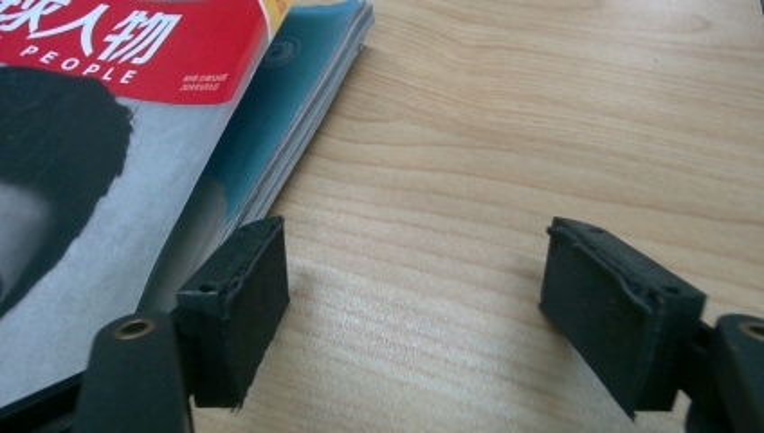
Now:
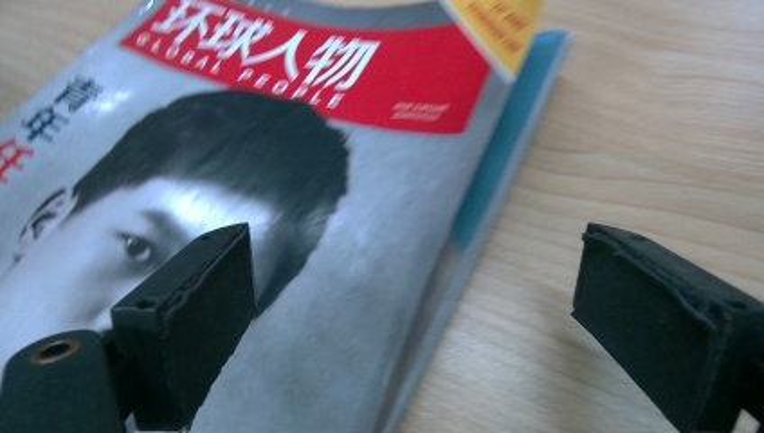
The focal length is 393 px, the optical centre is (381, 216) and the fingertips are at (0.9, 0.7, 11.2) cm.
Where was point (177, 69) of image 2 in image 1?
out of view
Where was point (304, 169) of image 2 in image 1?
[81, 150]
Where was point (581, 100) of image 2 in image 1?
[391, 70]
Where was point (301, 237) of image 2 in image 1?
[66, 224]
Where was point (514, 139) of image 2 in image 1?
[303, 108]
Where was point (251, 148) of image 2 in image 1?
[25, 131]
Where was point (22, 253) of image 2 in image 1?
out of view
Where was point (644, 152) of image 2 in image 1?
[443, 118]
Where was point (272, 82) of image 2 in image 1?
[63, 58]
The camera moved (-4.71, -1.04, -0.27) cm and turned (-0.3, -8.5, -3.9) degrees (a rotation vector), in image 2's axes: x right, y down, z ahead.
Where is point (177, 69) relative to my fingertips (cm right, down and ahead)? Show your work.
Same point in image 1: out of view, so can't triangulate
Depth ≈ 17.8 cm
Right of the camera = (x − centre x) × depth / focal length = (177 − 381) × 17.8 / 393 = -9.2 cm
Down from the camera = (y − centre y) × depth / focal length = (69 − 216) × 17.8 / 393 = -6.7 cm
From the fingertips = (right, down, depth) − fingertips = (-9.2, -6.7, 17.8) − (0.9, 0.7, 11.2) = (-10.1, -7.4, 6.6) cm
If I closed now, would that point be between the fingertips? no
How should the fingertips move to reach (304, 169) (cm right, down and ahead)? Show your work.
Same point in image 1: (81, 150)
Lens distortion: small
With the camera's turn undone = (81, 150) rotated by (0.3, 8.5, 3.9) degrees = (169, 137)
Shift in x = 169 − 304 = -135 px
Pixels from centre = 169 − 381 = -212 px
Depth = (focal length × move right − pixels from centre × move ahead) / shift = (393 × (-4.71) − (-212) × (-0.27)) / (-135) = (-1851.03 − 57.24) / (-135) = -1908.27 / (-135) = 14.1 cm
Right of the camera = (x − centre x) × depth / focal length = (304 − 381) × 14.1 / 393 = -2.8 cm
Down from the camera = (y − centre y) × depth / focal length = (169 − 216) × 14.1 / 393 = -1.7 cm
From the fingertips = (right, down, depth) − fingertips = (-2.8, -1.7, 14.1) − (0.9, 0.7, 11.2) = (-3.7, -2.4, 2.9) cm
If I closed now, would that point be between the fingertips? no
